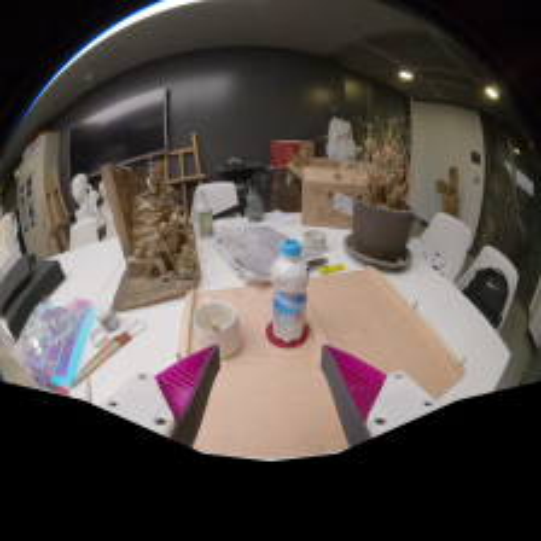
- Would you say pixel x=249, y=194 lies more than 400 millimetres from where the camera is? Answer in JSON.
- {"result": true}
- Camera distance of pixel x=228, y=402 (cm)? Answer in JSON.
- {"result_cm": 29.7}
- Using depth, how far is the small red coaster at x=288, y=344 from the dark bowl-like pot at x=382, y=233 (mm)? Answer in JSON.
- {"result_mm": 452}
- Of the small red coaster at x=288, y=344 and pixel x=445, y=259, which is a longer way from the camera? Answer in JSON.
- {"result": "pixel x=445, y=259"}
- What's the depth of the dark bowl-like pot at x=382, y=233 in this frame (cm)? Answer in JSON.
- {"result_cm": 59.2}
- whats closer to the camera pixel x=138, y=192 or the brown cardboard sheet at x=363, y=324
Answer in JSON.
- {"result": "brown cardboard sheet at x=363, y=324"}
